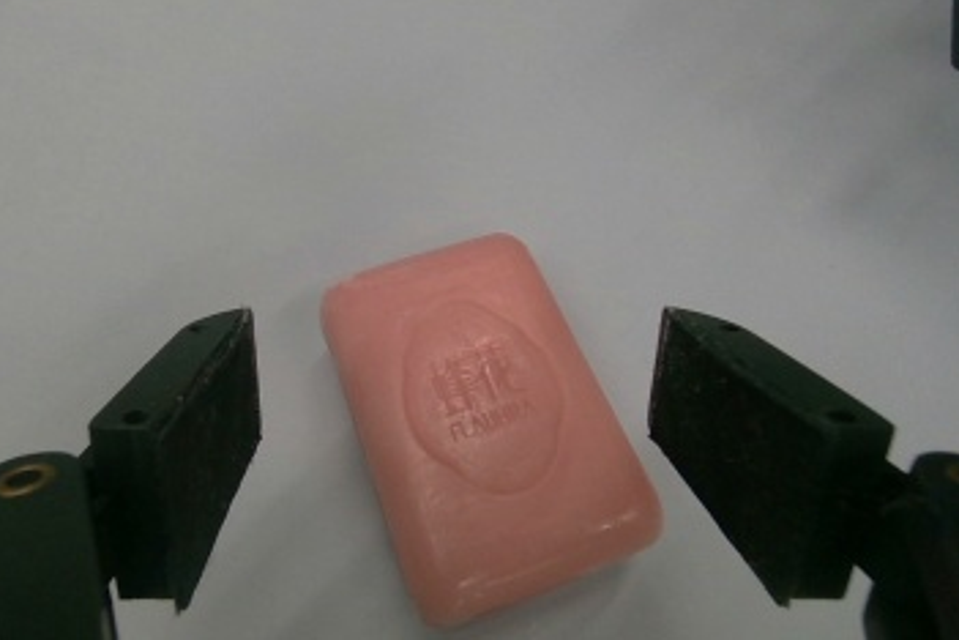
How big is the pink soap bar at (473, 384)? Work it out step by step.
True size: about 7.4 cm
Endpoints: (426, 255), (548, 586)
Size in pixels = sqrt((548 - 426)^2 + (586 - 255)^2) = 353 px
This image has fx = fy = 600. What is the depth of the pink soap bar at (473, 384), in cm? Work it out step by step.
Depth = focal length * true size / size in pixels = 600 * 7.4 / 353 = 12.6 cm
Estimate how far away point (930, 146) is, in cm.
18.7
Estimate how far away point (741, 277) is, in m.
0.167
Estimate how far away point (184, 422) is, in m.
0.073
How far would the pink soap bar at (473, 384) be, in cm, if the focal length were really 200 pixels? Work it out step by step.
Depth = focal length * true size / size in pixels = 200 * 7.4 / 353 = 4.2 cm
